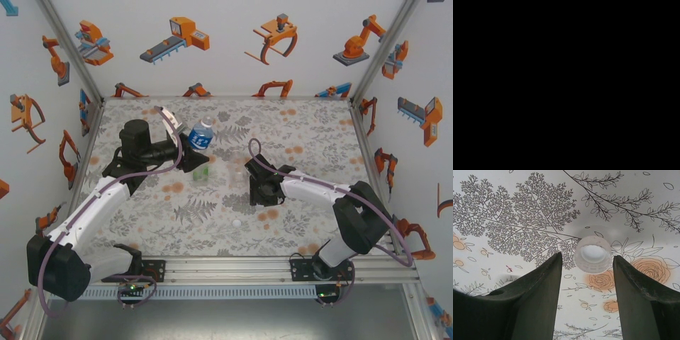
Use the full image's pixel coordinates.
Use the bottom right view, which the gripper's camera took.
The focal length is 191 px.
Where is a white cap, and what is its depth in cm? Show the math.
Position in the image: (593, 254)
Edge pixels: (592, 236), (592, 273)
Size in pixels = 273 - 236 = 37 px
True size ~ 3.1 cm
Distance from the camera = focal length * true size / size in pixels = 191 * 3.1 / 37 = 16.0 cm
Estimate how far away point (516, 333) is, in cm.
6.2
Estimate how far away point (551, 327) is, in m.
0.108
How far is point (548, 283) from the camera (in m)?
0.100
